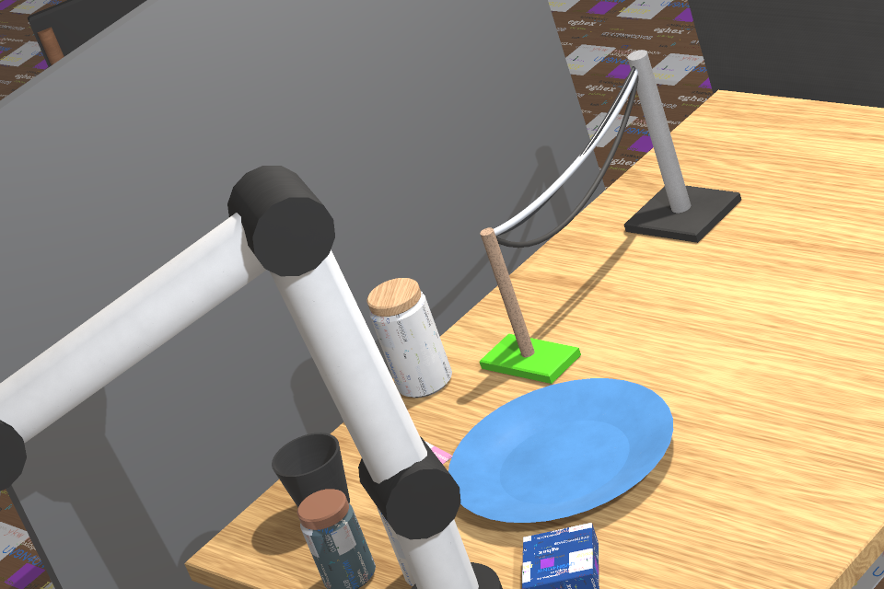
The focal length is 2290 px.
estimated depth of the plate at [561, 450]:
266 cm
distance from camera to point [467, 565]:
241 cm
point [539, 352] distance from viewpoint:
283 cm
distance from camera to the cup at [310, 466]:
272 cm
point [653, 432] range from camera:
262 cm
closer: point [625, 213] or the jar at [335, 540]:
the jar at [335, 540]
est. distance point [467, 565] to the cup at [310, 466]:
37 cm
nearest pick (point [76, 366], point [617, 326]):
point [76, 366]
